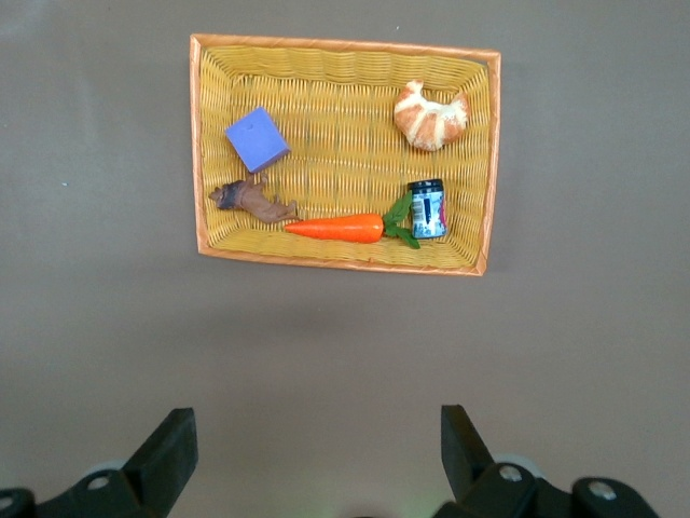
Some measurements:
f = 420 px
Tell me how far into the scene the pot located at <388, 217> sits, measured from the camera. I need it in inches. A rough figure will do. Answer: No pot visible.
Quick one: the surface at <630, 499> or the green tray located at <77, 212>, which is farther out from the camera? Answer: No green tray in view.
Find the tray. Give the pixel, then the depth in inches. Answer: <346, 262>, 22 in
